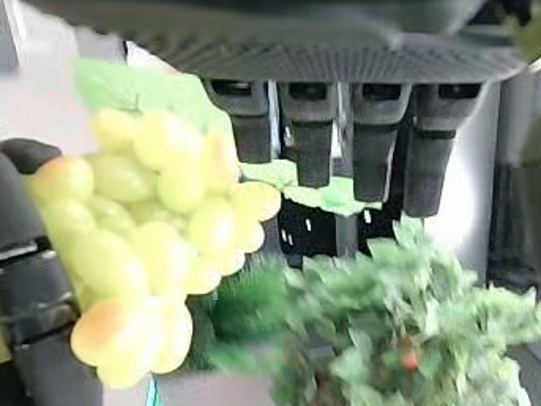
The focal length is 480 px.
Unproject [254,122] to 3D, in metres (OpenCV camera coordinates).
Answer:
(-0.004, -0.023, 0.139)

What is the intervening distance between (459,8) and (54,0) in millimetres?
45

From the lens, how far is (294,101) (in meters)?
0.131

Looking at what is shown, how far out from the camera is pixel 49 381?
0.170 metres

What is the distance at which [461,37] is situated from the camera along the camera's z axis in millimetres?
61

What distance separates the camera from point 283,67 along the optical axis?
0.269 ft

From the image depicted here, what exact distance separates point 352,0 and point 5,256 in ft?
0.484

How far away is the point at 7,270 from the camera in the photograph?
16.1cm

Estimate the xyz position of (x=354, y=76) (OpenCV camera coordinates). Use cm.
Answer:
(1.4, -2.1, 8.1)

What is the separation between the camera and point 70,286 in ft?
0.554

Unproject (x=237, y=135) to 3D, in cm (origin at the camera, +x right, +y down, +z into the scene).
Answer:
(-1.0, -2.0, 14.5)

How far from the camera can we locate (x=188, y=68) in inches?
3.39

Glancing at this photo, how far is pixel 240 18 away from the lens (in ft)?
0.197

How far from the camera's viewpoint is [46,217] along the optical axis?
180mm
